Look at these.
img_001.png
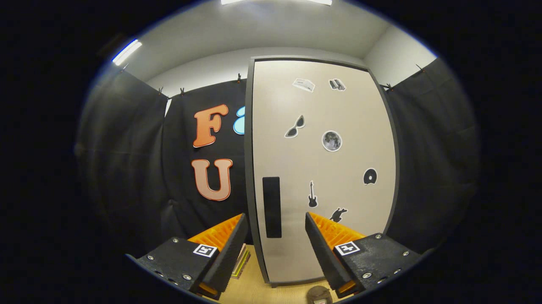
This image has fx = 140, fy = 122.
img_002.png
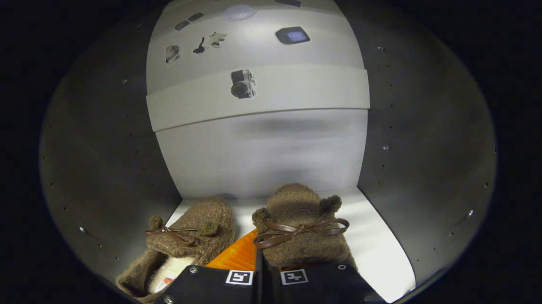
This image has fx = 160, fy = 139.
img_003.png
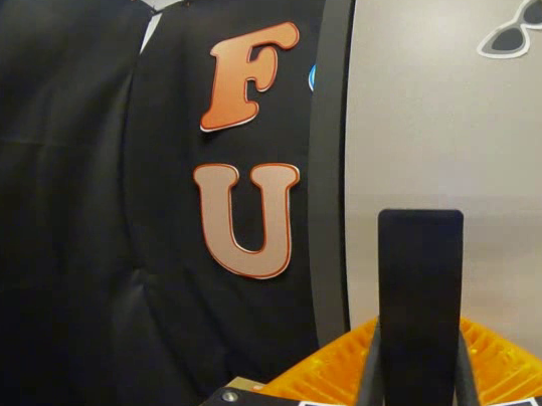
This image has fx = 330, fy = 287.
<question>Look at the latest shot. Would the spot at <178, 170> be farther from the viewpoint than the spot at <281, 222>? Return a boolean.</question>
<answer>true</answer>
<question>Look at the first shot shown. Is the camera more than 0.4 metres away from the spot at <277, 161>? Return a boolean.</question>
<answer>false</answer>
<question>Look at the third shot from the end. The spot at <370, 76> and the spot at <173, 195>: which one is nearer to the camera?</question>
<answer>The spot at <370, 76> is the nearer one.</answer>
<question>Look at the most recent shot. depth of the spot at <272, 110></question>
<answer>0.747 metres from the camera.</answer>
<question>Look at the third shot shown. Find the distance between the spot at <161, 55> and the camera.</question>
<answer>About 0.954 metres.</answer>
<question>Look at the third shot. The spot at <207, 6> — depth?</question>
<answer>Depth: 0.923 metres.</answer>
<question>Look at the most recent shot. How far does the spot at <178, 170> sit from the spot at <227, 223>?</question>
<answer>Approximately 0.234 metres.</answer>
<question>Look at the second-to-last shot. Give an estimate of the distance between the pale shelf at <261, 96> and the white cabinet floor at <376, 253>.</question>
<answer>Close to 0.268 metres.</answer>
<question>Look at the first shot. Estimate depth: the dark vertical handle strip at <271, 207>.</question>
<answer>That's 0.245 metres.</answer>
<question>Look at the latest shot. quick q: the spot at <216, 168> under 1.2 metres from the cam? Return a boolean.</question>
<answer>true</answer>
